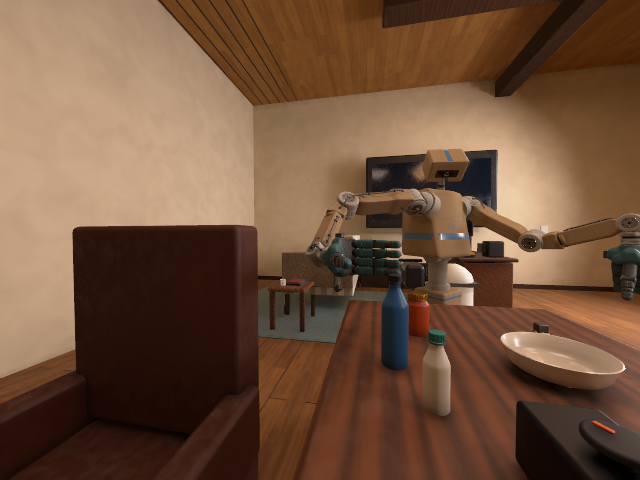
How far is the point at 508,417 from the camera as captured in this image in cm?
43.5

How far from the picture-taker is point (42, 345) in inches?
86.40

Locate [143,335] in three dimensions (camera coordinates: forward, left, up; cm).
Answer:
(78.5, 55.8, -30.2)

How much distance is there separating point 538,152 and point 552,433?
6.55m

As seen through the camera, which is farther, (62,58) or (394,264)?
(62,58)

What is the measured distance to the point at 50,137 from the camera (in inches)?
88.45

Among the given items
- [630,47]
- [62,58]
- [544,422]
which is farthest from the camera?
[630,47]

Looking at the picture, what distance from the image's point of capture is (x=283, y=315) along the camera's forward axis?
3.39 meters

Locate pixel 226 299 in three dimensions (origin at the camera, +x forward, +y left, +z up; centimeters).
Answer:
(72.6, 27.3, -17.4)

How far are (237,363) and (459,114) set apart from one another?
6.30 meters

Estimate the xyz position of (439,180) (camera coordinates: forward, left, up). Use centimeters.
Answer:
(131.4, -63.2, 31.4)

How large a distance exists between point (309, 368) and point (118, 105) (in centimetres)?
352.2

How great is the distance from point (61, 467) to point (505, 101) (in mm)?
7169

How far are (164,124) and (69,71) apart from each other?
1128mm

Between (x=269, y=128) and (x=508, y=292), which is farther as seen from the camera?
(x=269, y=128)

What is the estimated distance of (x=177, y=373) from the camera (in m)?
0.76

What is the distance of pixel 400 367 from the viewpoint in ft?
1.91

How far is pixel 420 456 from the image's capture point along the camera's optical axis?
359 millimetres

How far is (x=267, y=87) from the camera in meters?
5.38

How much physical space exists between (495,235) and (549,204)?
44.83 inches

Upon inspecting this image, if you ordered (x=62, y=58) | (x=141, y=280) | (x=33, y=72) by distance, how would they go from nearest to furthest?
(x=141, y=280), (x=33, y=72), (x=62, y=58)

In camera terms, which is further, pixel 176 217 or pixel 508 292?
pixel 176 217

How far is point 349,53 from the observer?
172.33 inches
